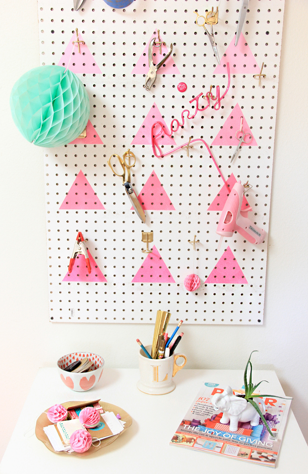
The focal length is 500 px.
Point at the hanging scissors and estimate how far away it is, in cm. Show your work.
Position in the image: (127, 180)
Edges: (117, 155), (144, 223)
Apparent span = sqrt((144 - 117)^2 + (223 - 155)^2) = 73 px
Real span: about 18.9 cm
Distance from the camera = focal length * real span / apparent span = 500 * 18.9 / 73 = 129.5 cm
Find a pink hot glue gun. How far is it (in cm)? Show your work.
Position in the image: (238, 218)
Edges: (230, 191), (251, 243)
Apparent span = sqrt((251 - 230)^2 + (243 - 191)^2) = 56 px
Real span: about 13.8 cm
Distance from the camera = focal length * real span / apparent span = 500 * 13.8 / 56 = 123.2 cm
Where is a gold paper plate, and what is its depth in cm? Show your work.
Position in the image: (92, 448)
Edges: (35, 433), (131, 421)
Apparent span = sqrt((131 - 35)^2 + (433 - 421)^2) = 97 px
Real span: about 21.9 cm
Distance from the camera = focal length * real span / apparent span = 500 * 21.9 / 97 = 112.9 cm
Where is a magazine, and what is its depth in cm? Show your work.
Position in the image: (226, 440)
Edges: (180, 424), (282, 434)
Apparent span = sqrt((282 - 180)^2 + (434 - 424)^2) = 102 px
Real span: about 22.7 cm
Distance from the camera = focal length * real span / apparent span = 500 * 22.7 / 102 = 111.3 cm
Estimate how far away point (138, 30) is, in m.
1.236
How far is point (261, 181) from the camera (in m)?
1.301
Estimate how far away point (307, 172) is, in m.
1.311
